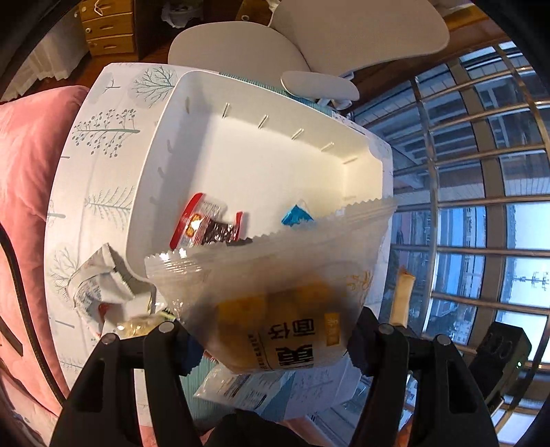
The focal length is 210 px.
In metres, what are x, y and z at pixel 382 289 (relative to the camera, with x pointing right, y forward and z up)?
(0.241, 0.414, -0.125)

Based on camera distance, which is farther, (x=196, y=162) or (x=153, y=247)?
(x=196, y=162)

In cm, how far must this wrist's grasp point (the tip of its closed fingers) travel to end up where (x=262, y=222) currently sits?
18.1

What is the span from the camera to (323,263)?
0.224 ft

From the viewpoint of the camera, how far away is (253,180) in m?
0.298

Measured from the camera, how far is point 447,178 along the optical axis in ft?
1.328

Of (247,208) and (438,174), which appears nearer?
(247,208)

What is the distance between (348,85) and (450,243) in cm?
44.8

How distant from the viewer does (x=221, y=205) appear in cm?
28.1

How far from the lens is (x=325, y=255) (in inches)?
2.67

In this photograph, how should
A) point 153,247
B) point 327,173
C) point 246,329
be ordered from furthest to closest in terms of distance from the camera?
point 327,173 → point 153,247 → point 246,329

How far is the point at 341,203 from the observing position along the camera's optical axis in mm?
360

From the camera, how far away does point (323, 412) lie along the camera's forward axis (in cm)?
37.8

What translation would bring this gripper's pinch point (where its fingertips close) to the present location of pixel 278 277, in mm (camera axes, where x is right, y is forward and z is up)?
(2, -62, 20)

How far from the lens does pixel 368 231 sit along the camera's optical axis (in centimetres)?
6.5

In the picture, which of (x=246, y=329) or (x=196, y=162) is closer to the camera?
(x=246, y=329)

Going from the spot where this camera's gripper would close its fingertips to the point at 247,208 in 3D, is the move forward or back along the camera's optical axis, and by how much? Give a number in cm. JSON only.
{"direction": "forward", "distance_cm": 16.4}

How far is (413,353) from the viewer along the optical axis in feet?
0.199

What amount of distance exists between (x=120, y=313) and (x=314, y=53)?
0.790m

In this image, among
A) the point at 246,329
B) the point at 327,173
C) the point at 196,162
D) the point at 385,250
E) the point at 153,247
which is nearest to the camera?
the point at 246,329

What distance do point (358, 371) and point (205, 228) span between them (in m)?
0.464

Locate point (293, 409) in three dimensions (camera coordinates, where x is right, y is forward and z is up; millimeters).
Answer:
(41, 329, -368)

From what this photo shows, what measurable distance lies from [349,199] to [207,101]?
0.904 ft

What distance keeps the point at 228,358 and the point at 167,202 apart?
8.87 inches

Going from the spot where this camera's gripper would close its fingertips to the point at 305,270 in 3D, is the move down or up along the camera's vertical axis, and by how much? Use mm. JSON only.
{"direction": "up", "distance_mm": 23}

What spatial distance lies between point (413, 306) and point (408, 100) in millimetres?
725

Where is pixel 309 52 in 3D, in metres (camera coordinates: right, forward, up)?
(0.117, 0.491, 0.582)
